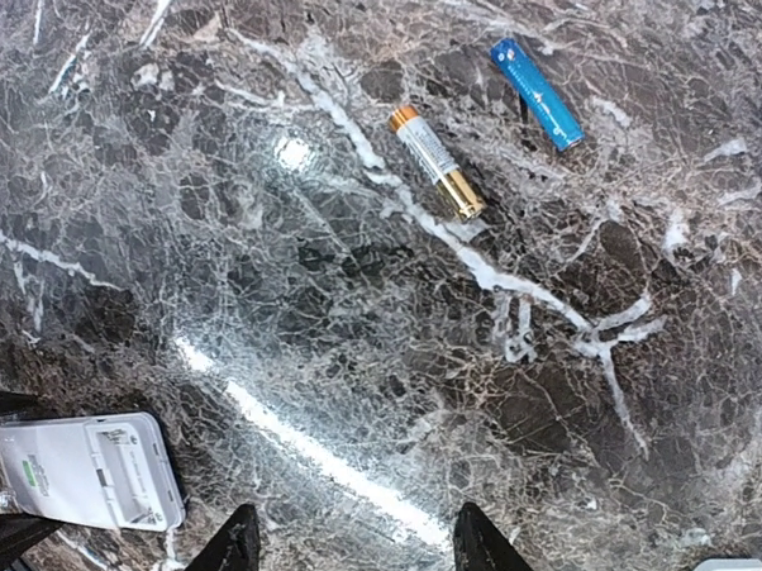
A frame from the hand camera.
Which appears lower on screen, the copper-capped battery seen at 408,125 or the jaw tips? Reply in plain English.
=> In the frame, the jaw tips appear lower than the copper-capped battery seen at 408,125.
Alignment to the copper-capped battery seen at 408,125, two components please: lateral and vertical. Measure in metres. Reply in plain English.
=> Translate 0.016 meters right and 0.083 meters up.
